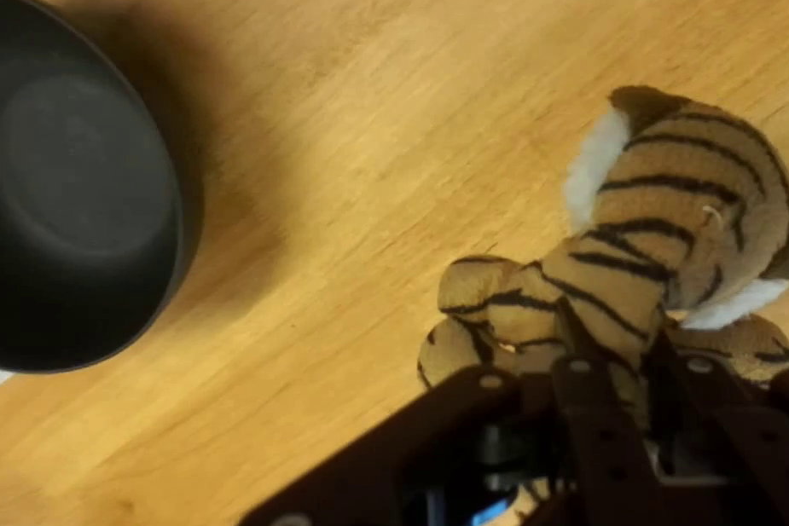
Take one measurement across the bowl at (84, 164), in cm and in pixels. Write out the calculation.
True size ≈ 15.8 cm
Edge pixels: (68, 24), (68, 371)
Size in pixels = 371 - 24 = 347 px
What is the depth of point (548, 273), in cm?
15.4
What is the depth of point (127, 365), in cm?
36.7
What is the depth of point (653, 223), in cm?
14.1
